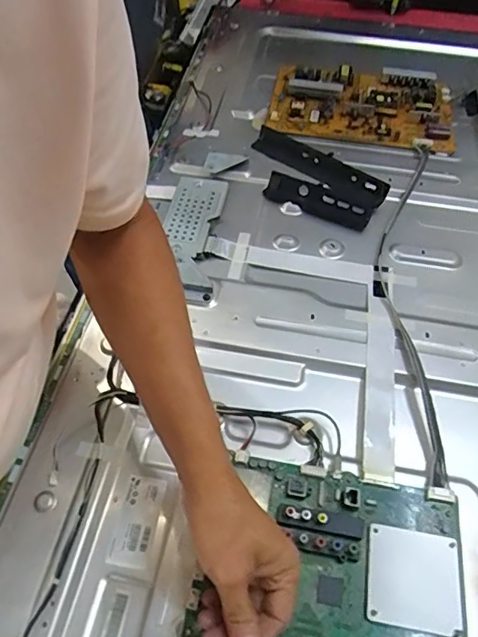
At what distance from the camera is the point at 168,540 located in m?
0.440

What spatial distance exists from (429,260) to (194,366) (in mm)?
377

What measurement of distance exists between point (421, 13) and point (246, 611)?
3.476 feet

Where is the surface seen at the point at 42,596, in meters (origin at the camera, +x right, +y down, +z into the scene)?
(-0.160, 0.225, 0.403)

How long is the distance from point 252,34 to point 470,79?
15.63 inches

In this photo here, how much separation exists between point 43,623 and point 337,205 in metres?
0.561

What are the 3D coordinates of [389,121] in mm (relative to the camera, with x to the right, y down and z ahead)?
(231, -303, 765)

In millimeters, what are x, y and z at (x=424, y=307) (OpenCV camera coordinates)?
(219, -13, 587)

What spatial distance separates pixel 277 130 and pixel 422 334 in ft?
1.258

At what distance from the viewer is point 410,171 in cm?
70.2

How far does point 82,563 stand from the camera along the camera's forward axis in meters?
0.422

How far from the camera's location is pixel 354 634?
0.391m

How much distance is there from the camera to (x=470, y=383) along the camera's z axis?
0.527m

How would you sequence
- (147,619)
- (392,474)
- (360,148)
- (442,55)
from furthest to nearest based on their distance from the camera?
(442,55) → (360,148) → (392,474) → (147,619)

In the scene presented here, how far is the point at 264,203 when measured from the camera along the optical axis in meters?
0.681

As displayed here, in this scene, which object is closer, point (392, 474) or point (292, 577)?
point (292, 577)

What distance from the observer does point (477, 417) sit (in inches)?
20.28

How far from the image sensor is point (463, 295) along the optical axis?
0.605 meters

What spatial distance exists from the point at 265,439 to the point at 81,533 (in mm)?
189

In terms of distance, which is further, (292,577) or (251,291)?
(251,291)

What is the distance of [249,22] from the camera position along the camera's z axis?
943 mm

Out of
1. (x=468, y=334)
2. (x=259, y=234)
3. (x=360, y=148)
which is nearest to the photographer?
(x=468, y=334)

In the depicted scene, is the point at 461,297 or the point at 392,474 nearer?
the point at 392,474
